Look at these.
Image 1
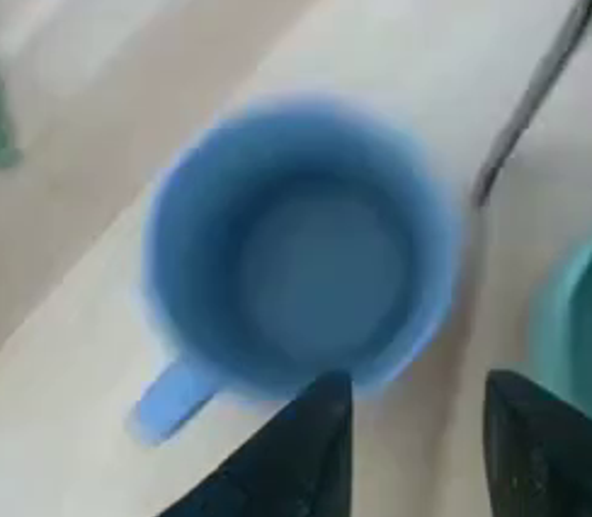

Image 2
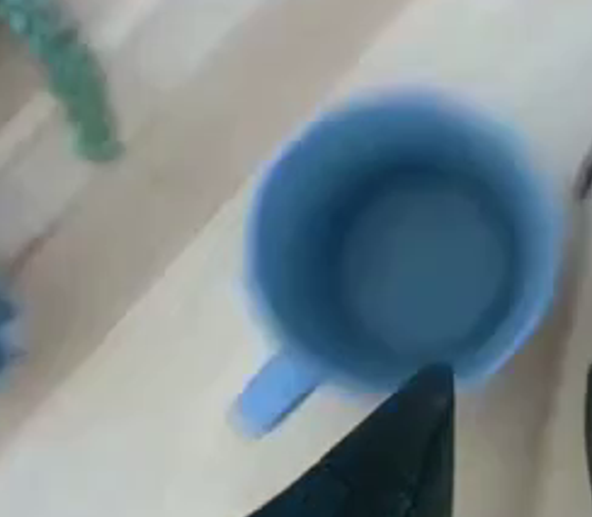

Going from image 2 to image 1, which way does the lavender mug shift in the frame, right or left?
Left.
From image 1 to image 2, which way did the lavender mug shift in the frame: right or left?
Right.
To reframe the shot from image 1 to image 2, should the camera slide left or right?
Left.
